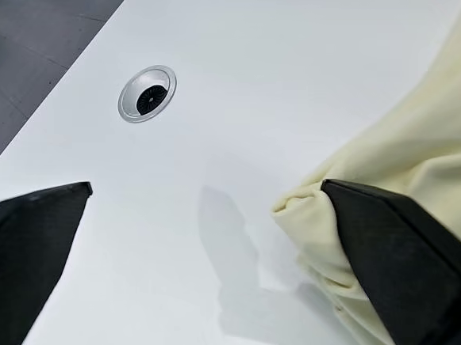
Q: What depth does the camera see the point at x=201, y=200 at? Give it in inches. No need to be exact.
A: Approximately 6 inches.
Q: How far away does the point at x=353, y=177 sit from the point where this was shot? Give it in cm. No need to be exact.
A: It's roughly 10 centimetres from the lens.
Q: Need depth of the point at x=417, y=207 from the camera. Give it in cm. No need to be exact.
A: Roughly 6 centimetres.
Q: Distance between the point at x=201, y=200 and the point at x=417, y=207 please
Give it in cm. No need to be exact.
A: About 12 centimetres apart.
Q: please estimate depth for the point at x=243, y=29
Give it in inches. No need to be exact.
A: 9 inches, roughly.
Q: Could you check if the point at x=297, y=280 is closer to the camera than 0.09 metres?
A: Nope.
